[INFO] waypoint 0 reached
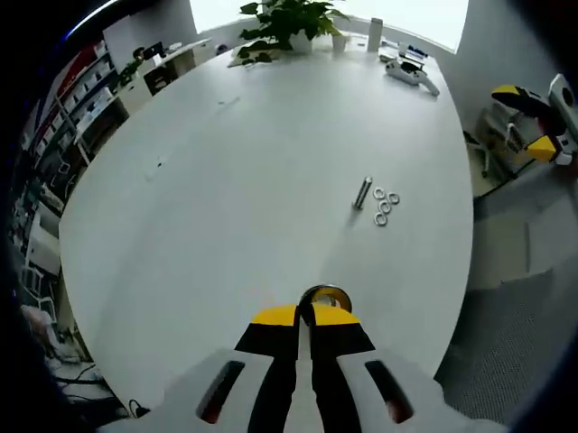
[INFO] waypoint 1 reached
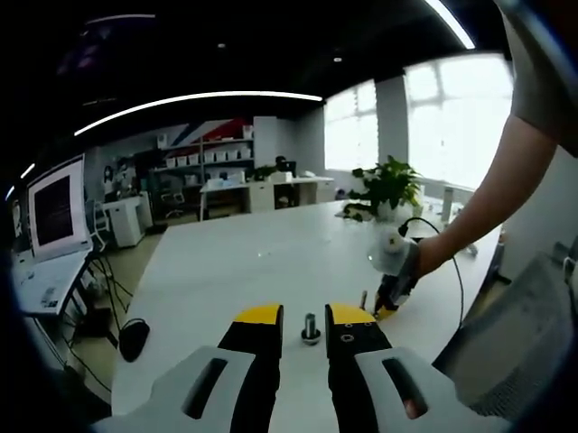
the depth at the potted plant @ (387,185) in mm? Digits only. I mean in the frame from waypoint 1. 949
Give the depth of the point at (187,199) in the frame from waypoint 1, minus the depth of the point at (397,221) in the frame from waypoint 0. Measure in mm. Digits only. 4444
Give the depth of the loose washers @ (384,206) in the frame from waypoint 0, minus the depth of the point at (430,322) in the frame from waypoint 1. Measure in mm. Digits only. -55
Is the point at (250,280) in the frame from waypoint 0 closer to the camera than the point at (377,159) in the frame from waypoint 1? Yes
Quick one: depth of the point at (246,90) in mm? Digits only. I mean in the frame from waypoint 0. 419
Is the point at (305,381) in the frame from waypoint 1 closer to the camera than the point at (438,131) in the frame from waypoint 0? Yes
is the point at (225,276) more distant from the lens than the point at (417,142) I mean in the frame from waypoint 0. No
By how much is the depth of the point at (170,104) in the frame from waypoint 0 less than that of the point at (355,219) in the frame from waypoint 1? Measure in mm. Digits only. 487
